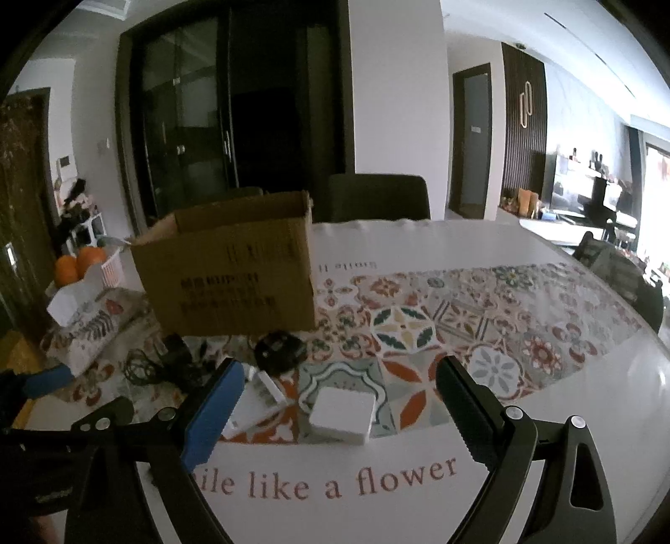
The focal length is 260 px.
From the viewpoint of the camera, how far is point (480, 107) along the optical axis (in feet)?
7.21

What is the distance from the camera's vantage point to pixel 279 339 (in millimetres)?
287

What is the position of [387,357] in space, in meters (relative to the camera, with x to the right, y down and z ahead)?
(0.056, 0.081, 0.291)

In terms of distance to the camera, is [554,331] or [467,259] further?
[467,259]

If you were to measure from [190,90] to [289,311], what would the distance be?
1.72m

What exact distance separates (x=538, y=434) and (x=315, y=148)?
5.660 feet

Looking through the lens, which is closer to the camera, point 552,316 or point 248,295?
point 248,295

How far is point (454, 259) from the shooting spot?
49.9 centimetres

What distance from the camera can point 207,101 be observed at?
1.13 m

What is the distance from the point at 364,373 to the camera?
0.27 metres

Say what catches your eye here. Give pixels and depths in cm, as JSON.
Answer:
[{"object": "white cube", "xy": [342, 414], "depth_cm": 20.7}]

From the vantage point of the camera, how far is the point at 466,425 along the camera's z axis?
76 millimetres

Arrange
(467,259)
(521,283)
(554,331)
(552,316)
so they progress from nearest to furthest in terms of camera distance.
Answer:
(554,331) < (552,316) < (521,283) < (467,259)

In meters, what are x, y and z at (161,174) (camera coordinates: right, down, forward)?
(-1.208, -0.778, 1.328)

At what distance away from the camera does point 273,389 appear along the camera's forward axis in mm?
237

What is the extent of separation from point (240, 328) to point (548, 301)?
517 mm

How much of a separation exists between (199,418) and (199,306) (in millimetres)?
262

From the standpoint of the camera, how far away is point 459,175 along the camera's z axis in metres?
3.13
